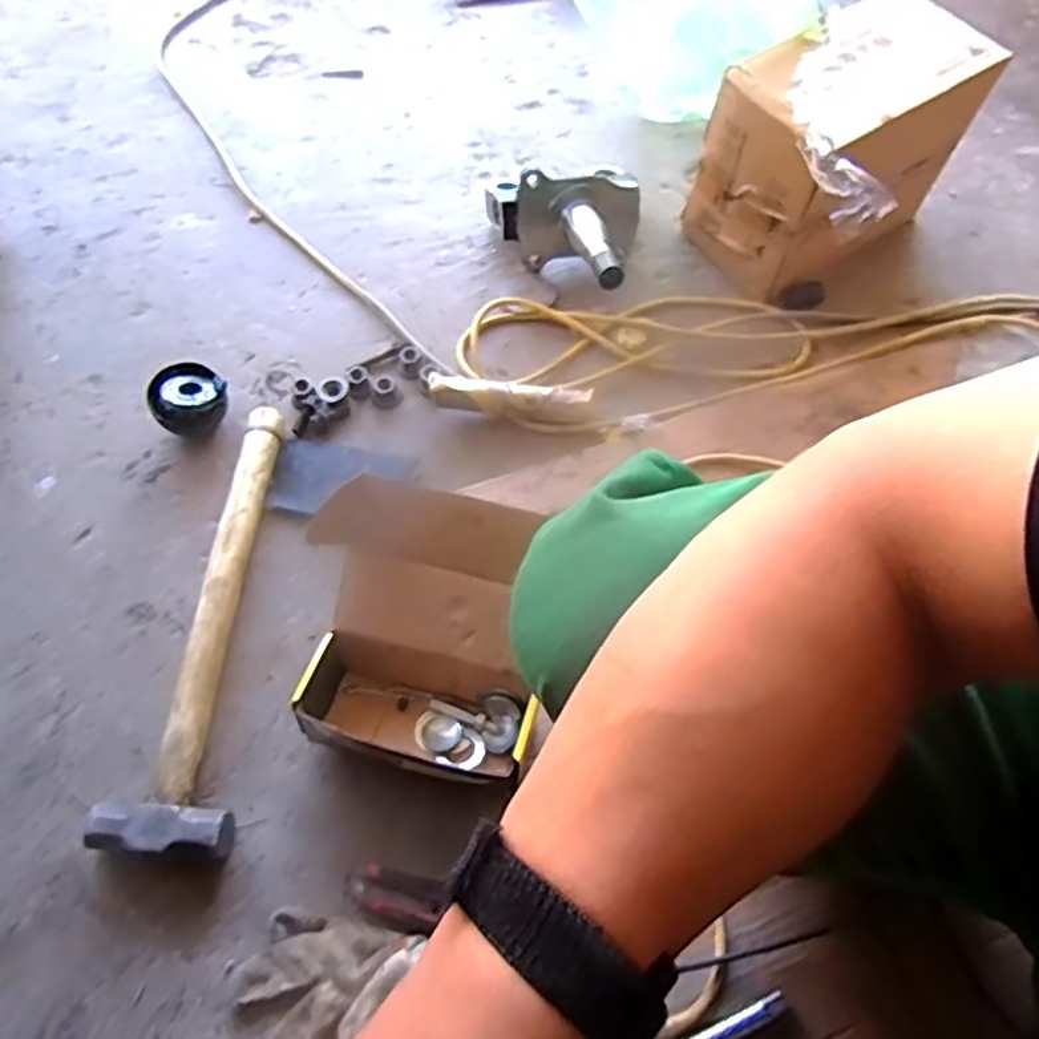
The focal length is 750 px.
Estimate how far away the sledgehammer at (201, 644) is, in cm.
64.9
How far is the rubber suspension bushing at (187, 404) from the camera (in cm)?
73.4
